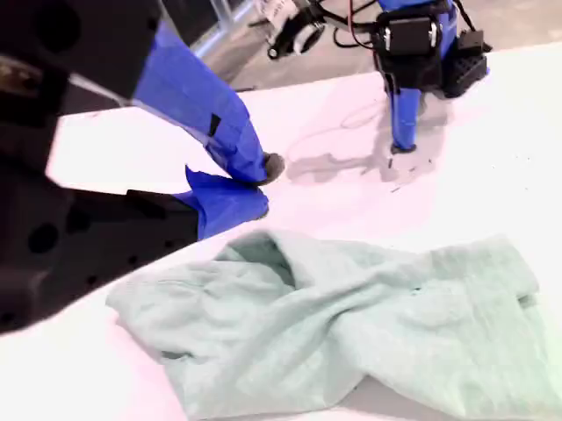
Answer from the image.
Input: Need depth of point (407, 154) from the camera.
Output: Roughly 295 millimeters.
